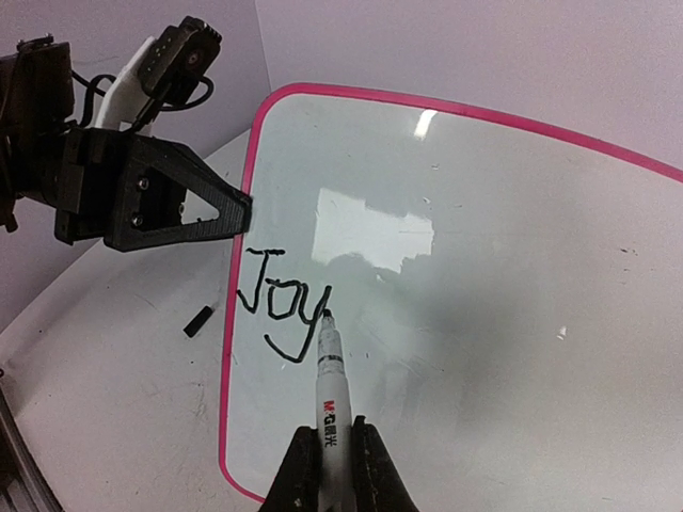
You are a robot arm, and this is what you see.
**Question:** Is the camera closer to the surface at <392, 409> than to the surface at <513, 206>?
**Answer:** no

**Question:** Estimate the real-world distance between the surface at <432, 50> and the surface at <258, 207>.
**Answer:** 491 millimetres

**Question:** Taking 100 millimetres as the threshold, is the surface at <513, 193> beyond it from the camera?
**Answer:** yes

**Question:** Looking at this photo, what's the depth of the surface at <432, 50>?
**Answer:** 517 millimetres

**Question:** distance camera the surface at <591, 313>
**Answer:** 152 millimetres

